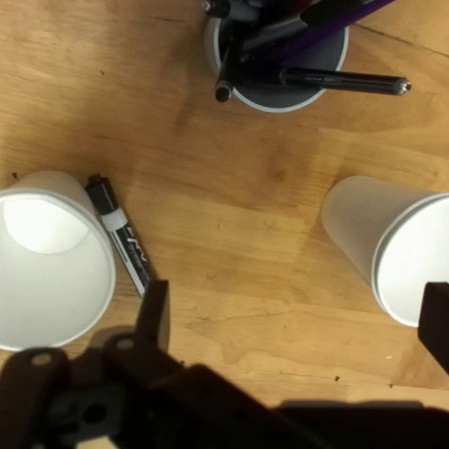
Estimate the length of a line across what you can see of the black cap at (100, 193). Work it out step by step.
Actual size ≈ 2.9 cm
Edges: (93, 175), (109, 212)
Size in the image = √((109 - 93)² + (212 - 175)²) = 40 px
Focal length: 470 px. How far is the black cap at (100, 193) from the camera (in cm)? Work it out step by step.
Distance from the camera = focal length × actual size / size in the image = 470 × 2.9 / 40 = 34.1 cm
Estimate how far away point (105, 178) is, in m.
0.340
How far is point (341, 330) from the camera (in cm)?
44.7
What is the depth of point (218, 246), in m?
0.389
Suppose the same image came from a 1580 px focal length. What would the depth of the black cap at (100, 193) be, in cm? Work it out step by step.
Distance from the camera = focal length × actual size / size in the image = 1580 × 2.9 / 40 = 114.5 cm
